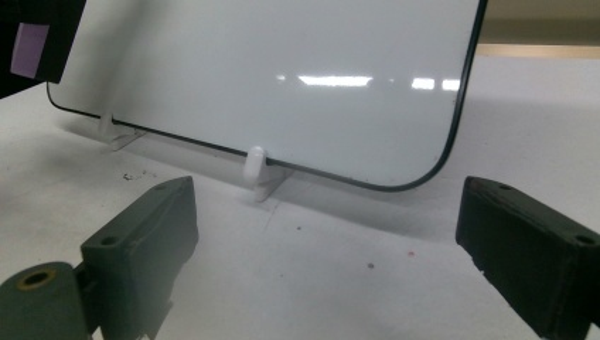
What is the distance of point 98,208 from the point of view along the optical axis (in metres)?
0.220

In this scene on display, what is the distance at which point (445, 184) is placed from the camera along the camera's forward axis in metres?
0.192

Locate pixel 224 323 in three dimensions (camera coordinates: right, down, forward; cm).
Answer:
(-3.5, 7.2, 14.3)

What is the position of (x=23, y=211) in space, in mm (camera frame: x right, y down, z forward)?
(-207, 32, 229)

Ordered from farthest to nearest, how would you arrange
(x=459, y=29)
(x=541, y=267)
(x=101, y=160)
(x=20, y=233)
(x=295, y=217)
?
(x=101, y=160), (x=20, y=233), (x=295, y=217), (x=459, y=29), (x=541, y=267)

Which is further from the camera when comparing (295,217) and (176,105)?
(176,105)

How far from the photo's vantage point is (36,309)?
0.049 meters

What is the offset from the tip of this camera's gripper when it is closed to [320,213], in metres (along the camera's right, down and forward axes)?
(0.004, 0.020, 0.076)

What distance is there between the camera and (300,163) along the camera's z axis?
0.594 ft

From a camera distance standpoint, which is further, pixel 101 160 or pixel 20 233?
pixel 101 160

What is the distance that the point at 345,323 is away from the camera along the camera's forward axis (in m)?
0.136

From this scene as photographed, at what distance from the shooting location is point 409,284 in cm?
14.6

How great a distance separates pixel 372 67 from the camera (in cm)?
16.4

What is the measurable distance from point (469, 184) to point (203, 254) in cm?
14.2

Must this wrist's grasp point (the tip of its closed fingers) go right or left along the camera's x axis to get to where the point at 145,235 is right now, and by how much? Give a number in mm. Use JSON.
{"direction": "left", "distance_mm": 42}

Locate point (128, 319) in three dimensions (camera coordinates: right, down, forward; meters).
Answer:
(-0.035, 0.030, 0.062)

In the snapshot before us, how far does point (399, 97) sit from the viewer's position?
15.7 cm

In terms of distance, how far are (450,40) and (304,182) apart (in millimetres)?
118

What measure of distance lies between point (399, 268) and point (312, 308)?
47mm

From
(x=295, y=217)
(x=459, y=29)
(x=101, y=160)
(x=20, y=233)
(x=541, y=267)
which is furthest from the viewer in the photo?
(x=101, y=160)

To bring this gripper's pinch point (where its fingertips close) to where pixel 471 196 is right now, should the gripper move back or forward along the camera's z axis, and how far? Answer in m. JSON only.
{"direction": "back", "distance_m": 0.023}

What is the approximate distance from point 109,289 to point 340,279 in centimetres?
11.3

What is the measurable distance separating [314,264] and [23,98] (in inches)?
20.09

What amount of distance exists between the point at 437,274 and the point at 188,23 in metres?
0.235

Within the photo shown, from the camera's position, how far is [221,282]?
16.0 cm

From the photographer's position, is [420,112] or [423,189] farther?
[423,189]

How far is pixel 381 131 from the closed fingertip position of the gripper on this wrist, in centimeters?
6.5
